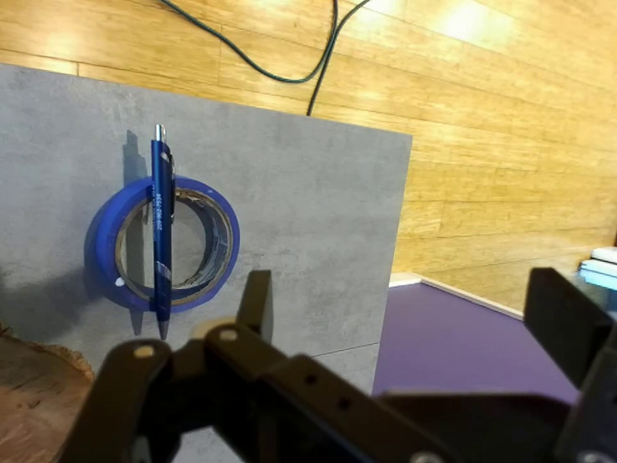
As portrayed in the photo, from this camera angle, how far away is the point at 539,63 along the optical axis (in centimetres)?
192.7

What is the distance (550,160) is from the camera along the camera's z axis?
2.167m

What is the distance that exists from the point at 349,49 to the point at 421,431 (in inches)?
55.15

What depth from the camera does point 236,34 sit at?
115.3 centimetres

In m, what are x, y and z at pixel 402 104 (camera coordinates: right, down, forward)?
(0.303, -0.412, 1.532)

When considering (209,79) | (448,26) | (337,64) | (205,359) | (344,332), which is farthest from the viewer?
(448,26)

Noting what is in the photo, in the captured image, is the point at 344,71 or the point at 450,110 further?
the point at 450,110

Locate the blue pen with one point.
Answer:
(162,244)

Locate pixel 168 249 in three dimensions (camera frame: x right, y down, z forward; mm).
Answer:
(-95, 12, 318)

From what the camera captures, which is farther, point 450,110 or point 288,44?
point 450,110

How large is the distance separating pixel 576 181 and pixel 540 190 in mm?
343

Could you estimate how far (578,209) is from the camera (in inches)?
96.49

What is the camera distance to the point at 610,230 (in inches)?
108.72

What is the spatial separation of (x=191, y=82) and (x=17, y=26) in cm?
35.5

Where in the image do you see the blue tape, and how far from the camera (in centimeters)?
(108, 231), 30.2 centimeters

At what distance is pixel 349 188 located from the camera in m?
0.436

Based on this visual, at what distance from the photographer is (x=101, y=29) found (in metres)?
0.991

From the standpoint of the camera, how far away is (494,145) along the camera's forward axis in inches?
74.20

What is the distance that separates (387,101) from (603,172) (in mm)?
1681
